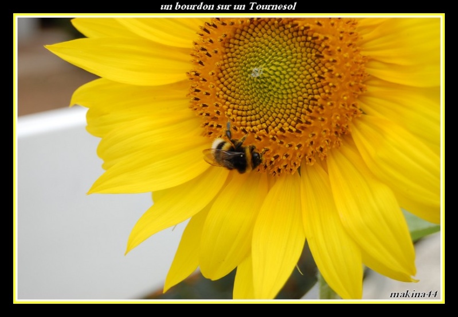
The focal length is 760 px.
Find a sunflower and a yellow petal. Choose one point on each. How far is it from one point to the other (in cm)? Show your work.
Sunflower: pixel (276, 118), depth ≈ 26.2 cm
Yellow petal: pixel (126, 59), depth ≈ 27.0 cm
Difference in the image plane ≈ 5.7 cm
Depth difference = 27.0 - 26.2 = 0.8 cm
Total distance = √(difference in the image plane² + depth difference²) = √(5.7² + 0.8²) = 5.8 cm
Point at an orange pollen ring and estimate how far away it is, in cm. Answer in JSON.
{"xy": [279, 85], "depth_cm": 25.9}
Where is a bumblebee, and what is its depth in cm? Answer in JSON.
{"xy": [233, 154], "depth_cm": 25.8}
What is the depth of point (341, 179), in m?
0.256
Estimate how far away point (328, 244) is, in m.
0.251
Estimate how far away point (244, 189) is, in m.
0.270
